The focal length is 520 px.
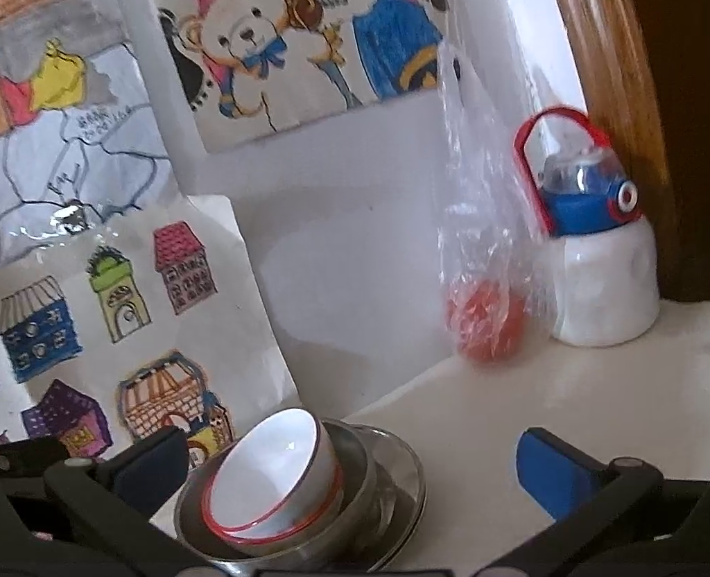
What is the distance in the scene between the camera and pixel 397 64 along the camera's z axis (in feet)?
1.329

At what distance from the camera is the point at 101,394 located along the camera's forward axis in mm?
331

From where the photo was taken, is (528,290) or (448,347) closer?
(528,290)

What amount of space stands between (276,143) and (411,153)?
0.120 m

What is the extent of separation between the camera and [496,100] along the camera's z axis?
45.7 centimetres

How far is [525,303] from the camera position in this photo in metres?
0.385

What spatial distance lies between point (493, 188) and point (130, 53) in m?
0.273

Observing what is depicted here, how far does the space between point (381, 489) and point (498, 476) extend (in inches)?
3.18

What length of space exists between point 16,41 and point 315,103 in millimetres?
230

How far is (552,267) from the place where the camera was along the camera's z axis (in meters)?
0.374

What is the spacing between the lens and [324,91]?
1.245 feet

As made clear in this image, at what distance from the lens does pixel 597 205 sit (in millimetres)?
352

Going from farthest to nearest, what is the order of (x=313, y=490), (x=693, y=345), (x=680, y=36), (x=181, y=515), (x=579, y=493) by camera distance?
1. (x=680, y=36)
2. (x=693, y=345)
3. (x=181, y=515)
4. (x=313, y=490)
5. (x=579, y=493)

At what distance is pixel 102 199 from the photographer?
1.031 ft

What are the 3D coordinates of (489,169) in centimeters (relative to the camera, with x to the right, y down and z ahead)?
(9.7, -8.6, 35.7)

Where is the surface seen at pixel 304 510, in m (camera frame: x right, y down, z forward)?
(-0.026, 0.113, 0.245)

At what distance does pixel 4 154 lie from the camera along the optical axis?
27.6cm

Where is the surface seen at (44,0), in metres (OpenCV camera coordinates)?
(-0.213, -0.201, 0.266)

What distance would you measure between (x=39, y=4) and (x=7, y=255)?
17.6cm

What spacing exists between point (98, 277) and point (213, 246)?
85 mm

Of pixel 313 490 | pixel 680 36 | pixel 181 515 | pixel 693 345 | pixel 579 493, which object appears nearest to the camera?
pixel 579 493

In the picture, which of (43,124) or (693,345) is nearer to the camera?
(43,124)

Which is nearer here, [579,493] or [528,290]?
[579,493]
